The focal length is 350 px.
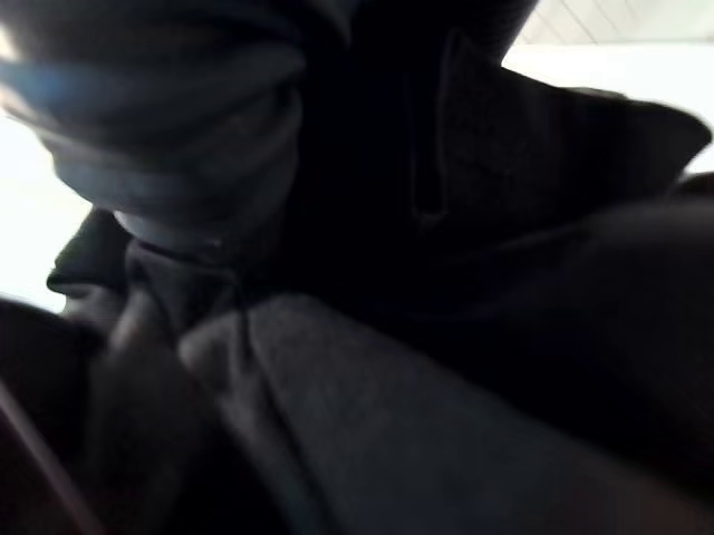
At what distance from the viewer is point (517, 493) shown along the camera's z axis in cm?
6.3

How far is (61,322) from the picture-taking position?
3.17 inches

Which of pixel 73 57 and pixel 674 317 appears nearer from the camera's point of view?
pixel 73 57

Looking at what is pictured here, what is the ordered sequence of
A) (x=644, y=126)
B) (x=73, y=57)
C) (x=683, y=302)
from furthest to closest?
(x=644, y=126) → (x=683, y=302) → (x=73, y=57)

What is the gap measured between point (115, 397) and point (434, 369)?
0.063 metres

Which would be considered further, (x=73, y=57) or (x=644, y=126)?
(x=644, y=126)

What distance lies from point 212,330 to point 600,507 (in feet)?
0.263

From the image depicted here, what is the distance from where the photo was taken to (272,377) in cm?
6.7

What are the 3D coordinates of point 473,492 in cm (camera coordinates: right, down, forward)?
(2.4, 3.7, 6.2)

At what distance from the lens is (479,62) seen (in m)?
0.086

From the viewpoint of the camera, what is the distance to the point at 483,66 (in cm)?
8.7

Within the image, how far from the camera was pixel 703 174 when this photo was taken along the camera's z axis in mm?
97

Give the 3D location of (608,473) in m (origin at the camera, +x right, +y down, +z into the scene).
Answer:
(0.046, 0.032, 0.060)

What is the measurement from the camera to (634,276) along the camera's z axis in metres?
0.072

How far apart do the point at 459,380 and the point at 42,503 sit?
7.1 centimetres

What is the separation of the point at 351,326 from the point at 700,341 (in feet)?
0.208

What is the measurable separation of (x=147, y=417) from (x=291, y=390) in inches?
1.15

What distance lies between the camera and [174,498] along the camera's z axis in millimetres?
62

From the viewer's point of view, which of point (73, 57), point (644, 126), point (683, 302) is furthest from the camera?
point (644, 126)

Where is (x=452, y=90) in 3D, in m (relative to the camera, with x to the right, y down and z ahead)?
(0.028, -0.048, 0.087)

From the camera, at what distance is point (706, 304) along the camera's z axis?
6.4 centimetres

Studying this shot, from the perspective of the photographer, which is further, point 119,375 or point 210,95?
point 119,375
